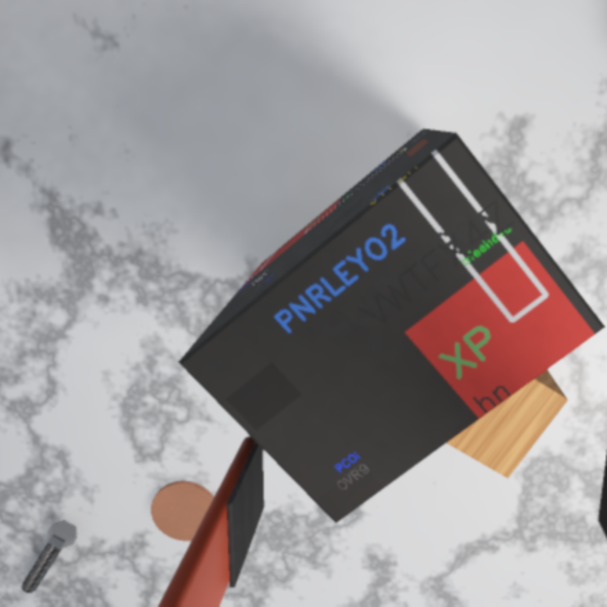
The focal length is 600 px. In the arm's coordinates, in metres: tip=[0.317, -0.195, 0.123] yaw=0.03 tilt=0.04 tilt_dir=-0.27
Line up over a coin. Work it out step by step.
Coin: pixel (180, 509)
Going straight down, the gripper lands at: (414, 358)
Offset right in the picture ~ -0.089 m
Offset up in the picture ~ -0.063 m
Picture right, in the arm's axes = (cos(yaw), sin(yaw)) = (cos(0.03), sin(0.03)) = (1.000, 0.030)
Picture up, in the arm's axes = (-sin(yaw), cos(yaw)) = (-0.030, 1.000)
Move = offset right * picture right + offset up * picture up = -0.089 * (1.000, 0.030) + (-0.063) * (-0.030, 1.000) = (-0.087, -0.066) m
New position = tip + move = (0.317, -0.195) + (-0.087, -0.066) = (0.230, -0.261) m
Distance to move = sqrt((-0.087)**2 + (-0.066)**2) = 0.109 m
Already lined up (within 0.02 m)? 0.109 >= 0.02, so no
